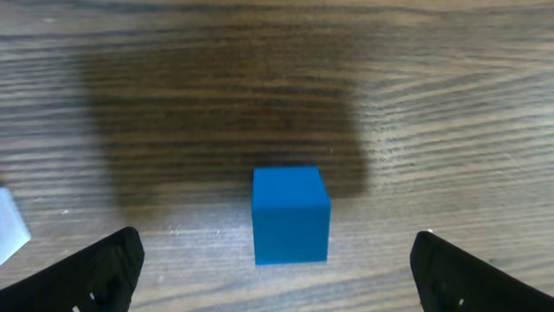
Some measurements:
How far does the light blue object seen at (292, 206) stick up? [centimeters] 2.7
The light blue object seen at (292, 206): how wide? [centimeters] 2.5
